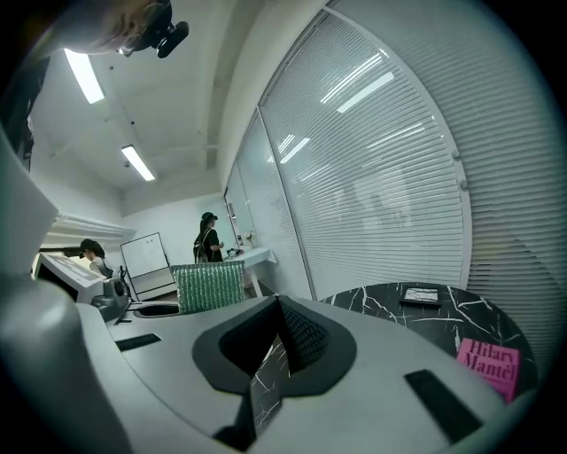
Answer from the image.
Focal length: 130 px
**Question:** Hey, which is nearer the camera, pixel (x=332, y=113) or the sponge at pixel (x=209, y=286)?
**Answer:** sponge at pixel (x=209, y=286)

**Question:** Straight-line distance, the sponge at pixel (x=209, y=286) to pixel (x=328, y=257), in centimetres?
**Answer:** 90.4

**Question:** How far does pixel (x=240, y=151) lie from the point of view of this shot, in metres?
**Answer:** 1.745

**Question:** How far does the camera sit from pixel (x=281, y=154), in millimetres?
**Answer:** 1036

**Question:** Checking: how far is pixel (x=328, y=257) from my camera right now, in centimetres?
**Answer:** 92.7

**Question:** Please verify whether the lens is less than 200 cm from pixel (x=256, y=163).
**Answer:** Yes

